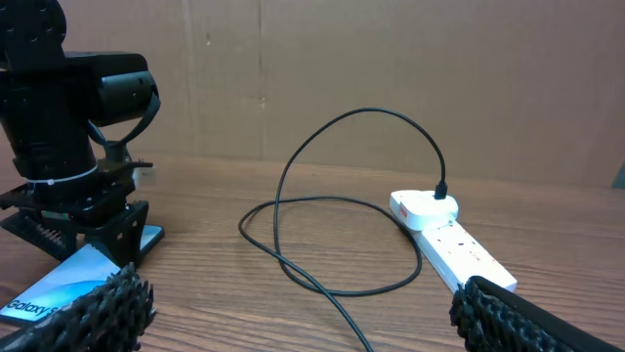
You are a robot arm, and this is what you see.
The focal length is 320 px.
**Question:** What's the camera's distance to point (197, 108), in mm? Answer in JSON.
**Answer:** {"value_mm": 623}

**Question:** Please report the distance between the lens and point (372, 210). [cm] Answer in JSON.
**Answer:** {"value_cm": 48.4}

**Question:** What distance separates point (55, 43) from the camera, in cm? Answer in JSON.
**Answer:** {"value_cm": 24.4}

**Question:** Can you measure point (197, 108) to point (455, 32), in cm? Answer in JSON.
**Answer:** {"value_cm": 48.0}

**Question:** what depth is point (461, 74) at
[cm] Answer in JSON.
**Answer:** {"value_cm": 53.2}

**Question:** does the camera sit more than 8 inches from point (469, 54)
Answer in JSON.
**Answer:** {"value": true}

